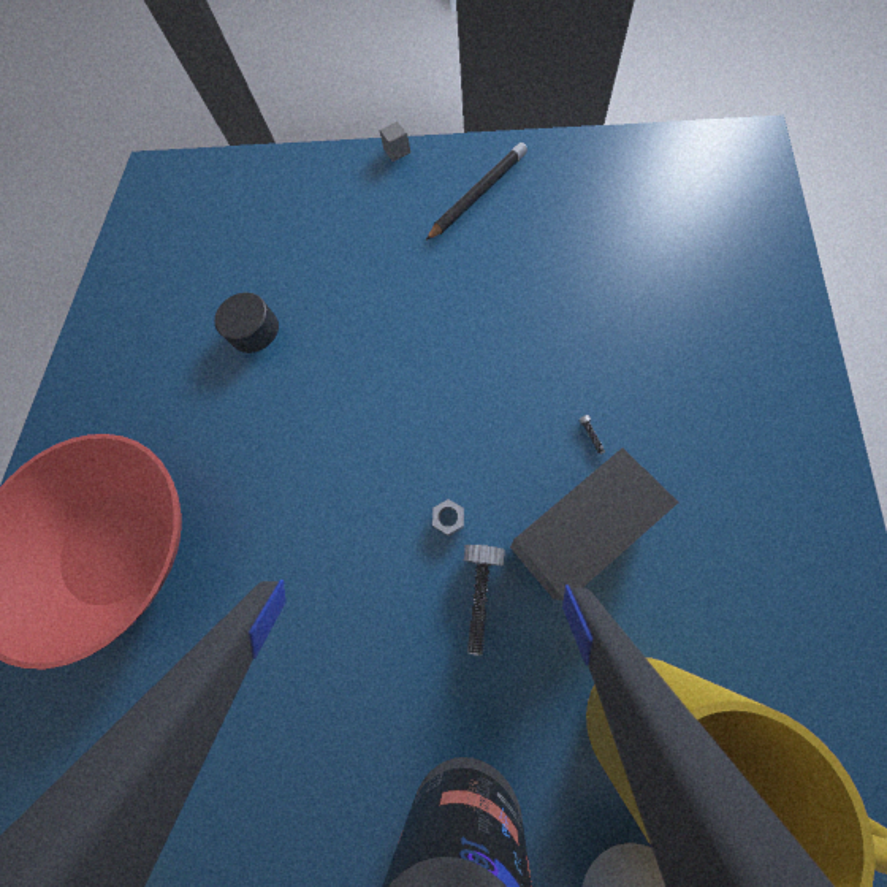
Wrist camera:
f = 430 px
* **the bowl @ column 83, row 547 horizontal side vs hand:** left
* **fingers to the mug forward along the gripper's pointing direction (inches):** 0.5
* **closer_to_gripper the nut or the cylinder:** nut
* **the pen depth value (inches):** 14.0
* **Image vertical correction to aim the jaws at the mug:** down
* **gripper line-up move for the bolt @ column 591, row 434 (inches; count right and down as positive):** 4.1, -0.4
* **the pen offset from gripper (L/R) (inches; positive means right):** 1.3
